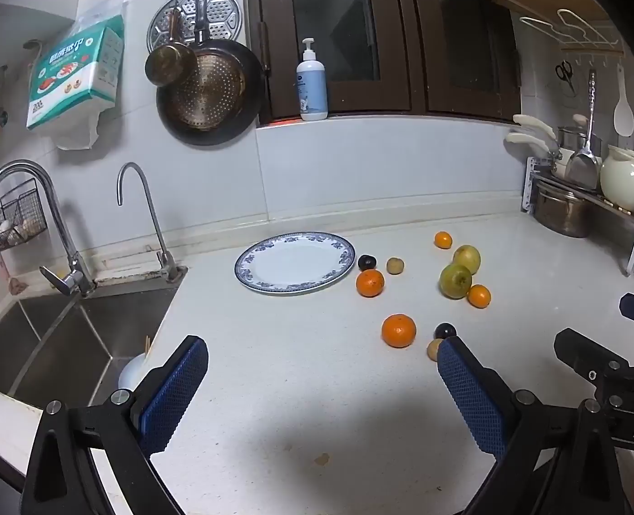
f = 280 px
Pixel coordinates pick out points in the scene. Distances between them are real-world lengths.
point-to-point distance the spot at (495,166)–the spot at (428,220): 262 mm
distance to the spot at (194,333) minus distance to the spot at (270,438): 142 mm
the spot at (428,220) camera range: 646 mm
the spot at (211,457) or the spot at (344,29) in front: the spot at (211,457)
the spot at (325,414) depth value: 242 mm
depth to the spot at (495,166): 616 mm
